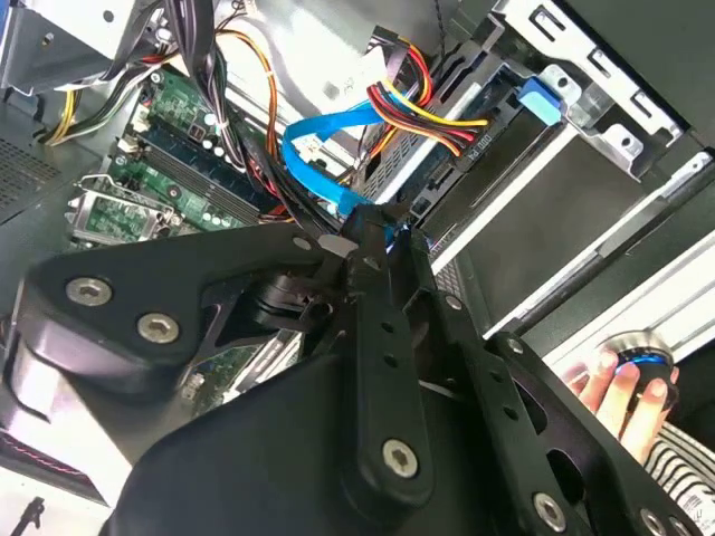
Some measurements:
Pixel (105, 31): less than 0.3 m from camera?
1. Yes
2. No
1
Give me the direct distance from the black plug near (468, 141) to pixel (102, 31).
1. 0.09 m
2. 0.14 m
2
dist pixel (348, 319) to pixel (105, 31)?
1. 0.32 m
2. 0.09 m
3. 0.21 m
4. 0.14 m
4
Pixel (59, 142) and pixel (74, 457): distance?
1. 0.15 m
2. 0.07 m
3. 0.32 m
3
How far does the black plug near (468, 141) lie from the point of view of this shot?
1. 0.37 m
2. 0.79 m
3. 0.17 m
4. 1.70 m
3
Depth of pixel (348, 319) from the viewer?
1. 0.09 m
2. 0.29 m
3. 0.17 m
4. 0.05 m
1
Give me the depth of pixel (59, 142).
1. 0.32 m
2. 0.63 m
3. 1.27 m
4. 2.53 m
1
